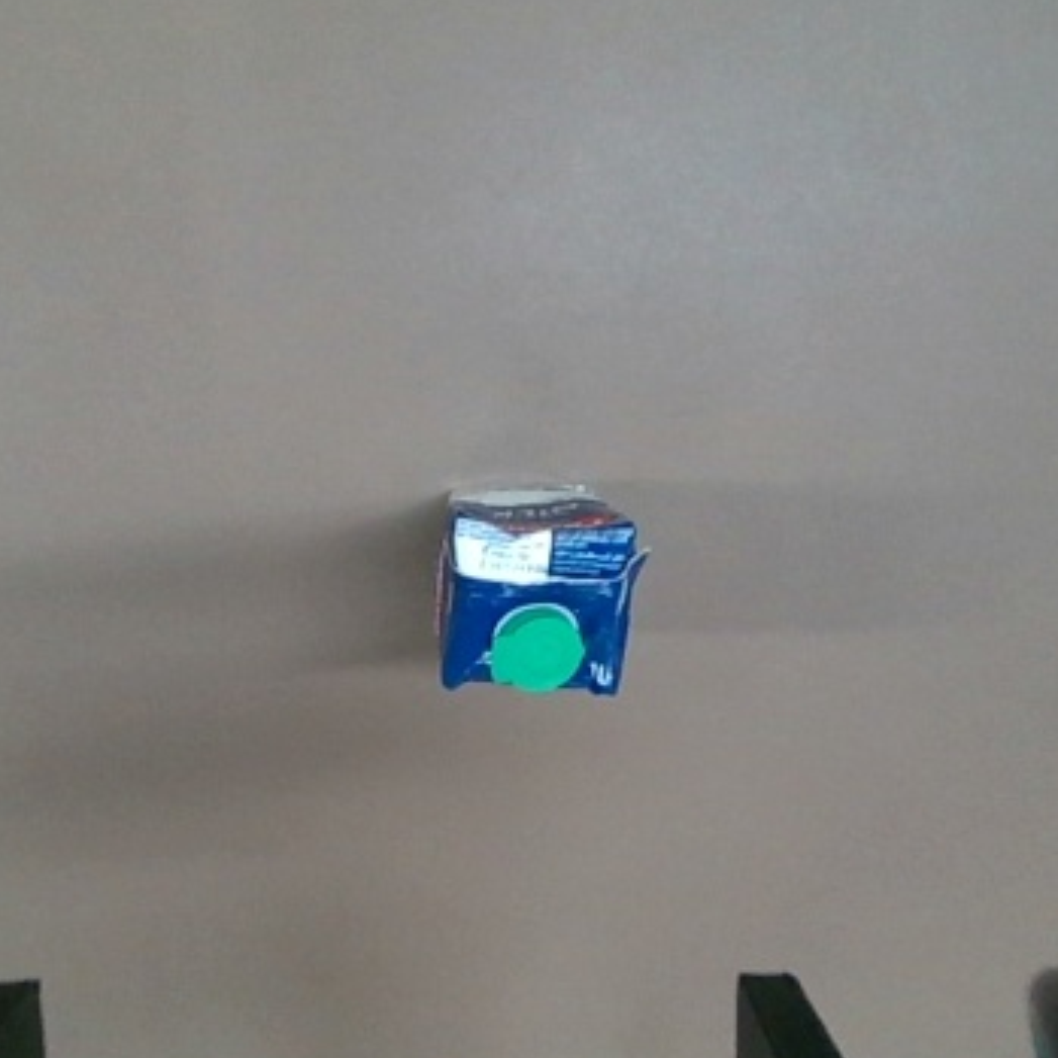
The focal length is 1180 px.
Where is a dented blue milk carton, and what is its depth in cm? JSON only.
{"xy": [538, 562], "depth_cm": 42.2}
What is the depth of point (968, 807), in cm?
64.2
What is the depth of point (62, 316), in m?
0.611
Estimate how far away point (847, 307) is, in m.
0.594
